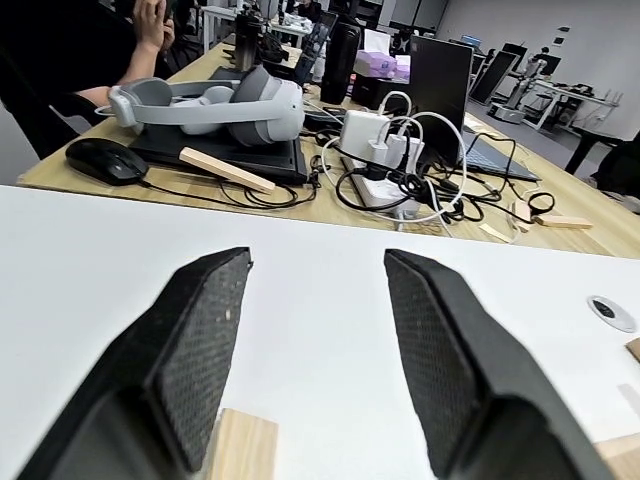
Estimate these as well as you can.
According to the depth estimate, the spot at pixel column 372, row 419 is 22.6 centimeters from the camera.
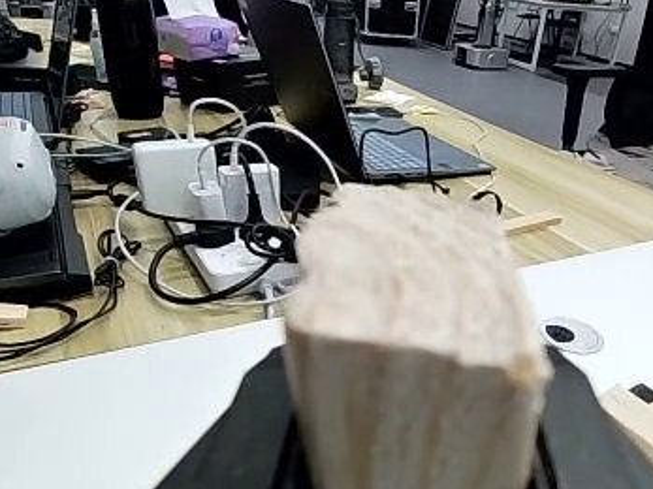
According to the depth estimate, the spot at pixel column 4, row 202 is 54.8 centimeters from the camera.
